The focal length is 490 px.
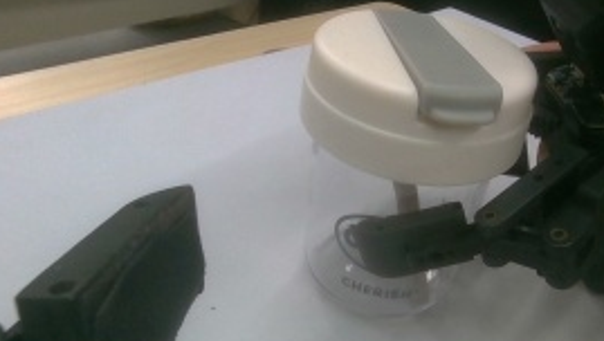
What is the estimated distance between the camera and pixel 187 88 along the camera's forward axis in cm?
37.1

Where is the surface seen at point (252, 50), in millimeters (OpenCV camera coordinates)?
(-47, -117, 487)

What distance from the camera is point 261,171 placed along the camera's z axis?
0.971 ft

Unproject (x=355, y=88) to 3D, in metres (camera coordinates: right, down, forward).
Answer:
(0.016, -0.024, 0.145)

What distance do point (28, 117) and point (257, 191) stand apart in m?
0.159

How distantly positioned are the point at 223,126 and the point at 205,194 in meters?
0.070

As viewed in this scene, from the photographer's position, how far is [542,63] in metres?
0.194

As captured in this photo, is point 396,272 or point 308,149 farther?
point 308,149

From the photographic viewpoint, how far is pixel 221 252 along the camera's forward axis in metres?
0.242

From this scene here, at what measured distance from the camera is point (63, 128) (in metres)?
0.318

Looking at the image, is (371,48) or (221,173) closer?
(371,48)

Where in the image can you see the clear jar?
(421,108)

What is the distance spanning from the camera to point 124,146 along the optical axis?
30.8 centimetres

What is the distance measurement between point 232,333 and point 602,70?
170mm

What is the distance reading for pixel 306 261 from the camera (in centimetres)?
24.0

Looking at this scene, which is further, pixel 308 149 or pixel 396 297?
pixel 308 149

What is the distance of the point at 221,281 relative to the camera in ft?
0.747

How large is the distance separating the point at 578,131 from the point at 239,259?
0.521 ft
